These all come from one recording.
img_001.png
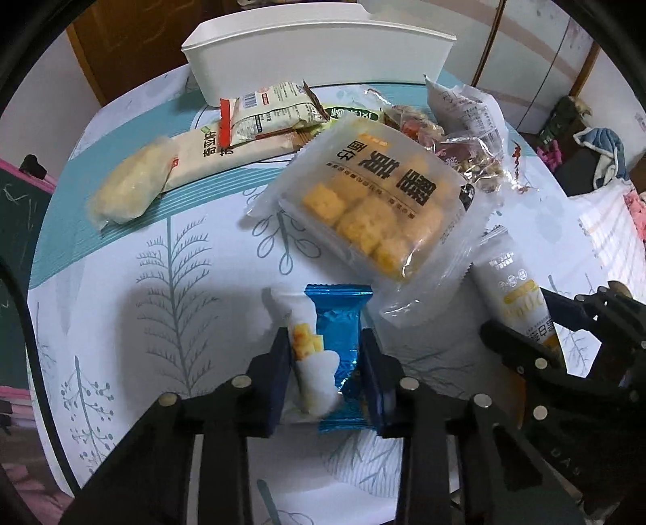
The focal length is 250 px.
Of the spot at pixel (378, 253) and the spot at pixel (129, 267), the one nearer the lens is the spot at pixel (378, 253).
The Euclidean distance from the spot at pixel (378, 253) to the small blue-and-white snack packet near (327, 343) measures 4.6 cm.
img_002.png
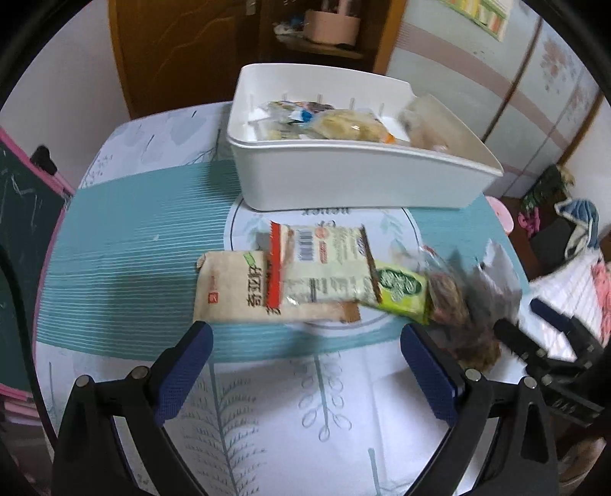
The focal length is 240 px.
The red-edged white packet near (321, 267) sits 17.3 cm from the camera.
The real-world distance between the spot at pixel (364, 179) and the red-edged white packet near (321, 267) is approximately 9.4 cm.
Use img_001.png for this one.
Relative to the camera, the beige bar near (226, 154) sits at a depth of 16.3 cm.
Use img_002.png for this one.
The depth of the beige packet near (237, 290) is 17.4 cm.
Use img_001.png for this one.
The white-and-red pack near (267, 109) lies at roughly 15.9 cm from the camera.
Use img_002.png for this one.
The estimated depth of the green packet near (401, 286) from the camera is 18.6 cm.
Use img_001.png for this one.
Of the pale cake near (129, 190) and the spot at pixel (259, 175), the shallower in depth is the pale cake near (129, 190).
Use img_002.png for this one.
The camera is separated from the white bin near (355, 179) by 20.0 cm.
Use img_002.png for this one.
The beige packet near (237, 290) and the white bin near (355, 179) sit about 13.9 cm from each other.
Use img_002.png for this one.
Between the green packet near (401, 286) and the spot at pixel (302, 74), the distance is 33.8 cm.
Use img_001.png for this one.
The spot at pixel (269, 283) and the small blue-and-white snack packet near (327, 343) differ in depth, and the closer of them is the small blue-and-white snack packet near (327, 343).
